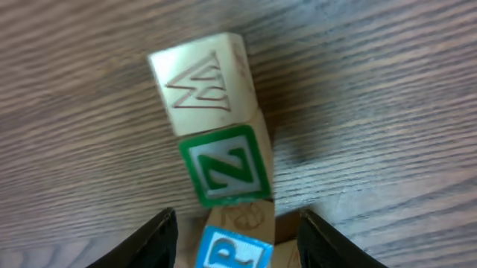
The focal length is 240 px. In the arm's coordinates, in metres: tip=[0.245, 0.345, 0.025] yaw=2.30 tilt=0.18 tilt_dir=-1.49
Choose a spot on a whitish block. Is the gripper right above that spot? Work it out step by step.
Whitish block: pixel (201, 71)
Going straight down, the gripper lands at: (245, 180)
Gap right in the image ≈ -0.012 m
Gap up in the image ≈ 0.057 m
Image right, in the arm's axes = (cos(yaw), sin(yaw)) = (cos(2.30), sin(2.30)) = (-0.666, 0.746)
Image up, in the arm's axes = (-sin(yaw), cos(yaw)) = (-0.746, -0.666)
Move = gap right × image right + gap up × image up = -0.012 × (-0.666, 0.746) + 0.057 × (-0.746, -0.666) = (-0.035, -0.047) m
New position = tip + move = (0.245, 0.345) + (-0.035, -0.047) = (0.210, 0.298) m
Distance to move = √((-0.035)² + (-0.047)²) = 0.059 m
Lined up (within 0.02 m)? 0.059 ≥ 0.02, so no
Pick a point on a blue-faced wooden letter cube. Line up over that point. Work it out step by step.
Blue-faced wooden letter cube: pixel (229, 250)
Going straight down, the gripper lands at: (245, 180)
Gap right in the image ≈ -0.003 m
Gap up in the image ≈ -0.018 m
Image right, in the arm's axes = (cos(yaw), sin(yaw)) = (cos(2.30), sin(2.30)) = (-0.666, 0.746)
Image up, in the arm's axes = (-sin(yaw), cos(yaw)) = (-0.746, -0.666)
Move = gap right × image right + gap up × image up = -0.003 × (-0.666, 0.746) + (-0.018) × (-0.746, -0.666) = (0.015, 0.010) m
New position = tip + move = (0.245, 0.345) + (0.015, 0.010) = (0.260, 0.355) m
Distance to move = √(0.015² + 0.010²) = 0.018 m
Already lined up (within 0.02 m)? 0.018 < 0.02, so yes
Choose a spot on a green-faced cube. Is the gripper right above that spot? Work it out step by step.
Green-faced cube: pixel (226, 153)
Going straight down, the gripper lands at: (245, 180)
Gap right in the image ≈ -0.004 m
Gap up in the image ≈ 0.027 m
Image right, in the arm's axes = (cos(yaw), sin(yaw)) = (cos(2.30), sin(2.30)) = (-0.666, 0.746)
Image up, in the arm's axes = (-sin(yaw), cos(yaw)) = (-0.746, -0.666)
Move = gap right × image right + gap up × image up = -0.004 × (-0.666, 0.746) + 0.027 × (-0.746, -0.666) = (-0.017, -0.021) m
New position = tip + move = (0.245, 0.345) + (-0.017, -0.021) = (0.228, 0.324) m
Distance to move = √((-0.017)² + (-0.021)²) = 0.027 m
Lined up (within 0.02 m)? 0.027 ≥ 0.02, so no
